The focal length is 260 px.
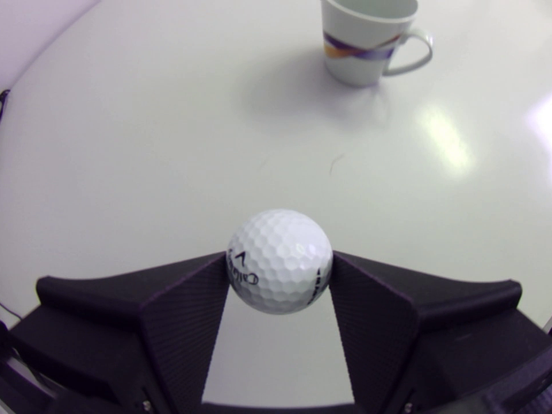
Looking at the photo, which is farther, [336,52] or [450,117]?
[450,117]

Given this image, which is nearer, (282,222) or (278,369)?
(282,222)

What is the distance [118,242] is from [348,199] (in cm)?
23.1

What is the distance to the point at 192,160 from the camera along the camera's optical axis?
239 millimetres

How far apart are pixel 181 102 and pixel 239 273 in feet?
0.699

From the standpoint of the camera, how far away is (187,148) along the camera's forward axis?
0.241 m

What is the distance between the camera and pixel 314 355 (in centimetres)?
20.1

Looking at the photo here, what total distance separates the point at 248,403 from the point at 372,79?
1.094ft

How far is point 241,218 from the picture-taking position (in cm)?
22.5

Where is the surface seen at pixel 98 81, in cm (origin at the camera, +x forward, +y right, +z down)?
(27.6, -25.5, -17.3)

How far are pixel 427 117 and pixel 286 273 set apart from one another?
0.218 m

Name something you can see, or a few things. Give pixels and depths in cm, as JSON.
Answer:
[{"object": "cup", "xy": [368, 40], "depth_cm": 15.5}, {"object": "dimpled white golf ball", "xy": [280, 261], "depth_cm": 10.9}]

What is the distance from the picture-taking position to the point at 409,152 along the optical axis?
0.216 meters

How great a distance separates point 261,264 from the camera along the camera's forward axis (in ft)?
0.358

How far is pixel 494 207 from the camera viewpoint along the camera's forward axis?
198mm

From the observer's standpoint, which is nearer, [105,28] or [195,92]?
[195,92]

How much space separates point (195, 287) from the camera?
87 mm

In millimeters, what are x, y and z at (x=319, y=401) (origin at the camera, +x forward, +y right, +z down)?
(193, 40, 183)
